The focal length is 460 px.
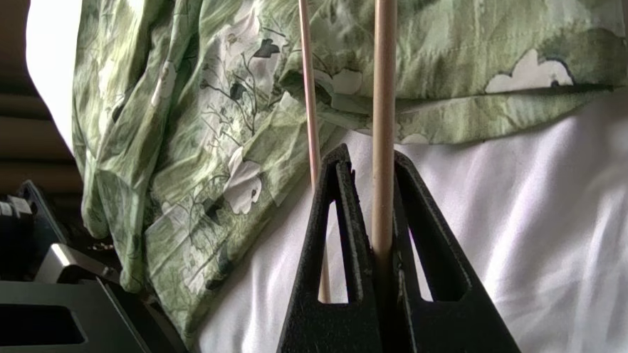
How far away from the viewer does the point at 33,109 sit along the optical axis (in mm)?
1411

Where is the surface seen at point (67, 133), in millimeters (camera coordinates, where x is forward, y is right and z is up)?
(665, -352, 62)

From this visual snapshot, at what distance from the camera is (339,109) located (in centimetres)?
25.7

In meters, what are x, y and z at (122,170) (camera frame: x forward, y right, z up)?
(0.443, -0.182, 0.006)

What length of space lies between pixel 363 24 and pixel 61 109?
1.896ft

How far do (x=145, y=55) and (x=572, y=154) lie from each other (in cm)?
39.7

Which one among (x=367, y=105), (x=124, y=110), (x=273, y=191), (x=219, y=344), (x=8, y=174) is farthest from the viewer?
(x=8, y=174)

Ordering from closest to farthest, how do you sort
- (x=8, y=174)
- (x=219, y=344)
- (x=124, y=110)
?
(x=219, y=344)
(x=124, y=110)
(x=8, y=174)

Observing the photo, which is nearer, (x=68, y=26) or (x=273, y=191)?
(x=273, y=191)

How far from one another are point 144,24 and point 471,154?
1.136 ft

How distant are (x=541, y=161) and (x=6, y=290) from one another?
20.28 inches

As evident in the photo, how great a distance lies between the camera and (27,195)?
75.1cm

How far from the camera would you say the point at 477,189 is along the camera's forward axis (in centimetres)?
21.5

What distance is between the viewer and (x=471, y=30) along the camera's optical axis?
0.713ft

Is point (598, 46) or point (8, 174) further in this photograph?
point (8, 174)

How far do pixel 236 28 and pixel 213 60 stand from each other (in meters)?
0.04

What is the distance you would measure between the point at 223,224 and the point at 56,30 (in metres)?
0.48

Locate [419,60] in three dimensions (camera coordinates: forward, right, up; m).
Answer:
(0.240, 0.056, 0.061)

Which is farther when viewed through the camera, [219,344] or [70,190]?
[70,190]

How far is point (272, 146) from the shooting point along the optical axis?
30.6 cm

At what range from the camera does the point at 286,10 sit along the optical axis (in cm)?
30.1

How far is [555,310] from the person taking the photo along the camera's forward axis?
18.7 centimetres

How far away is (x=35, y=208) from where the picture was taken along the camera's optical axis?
719mm
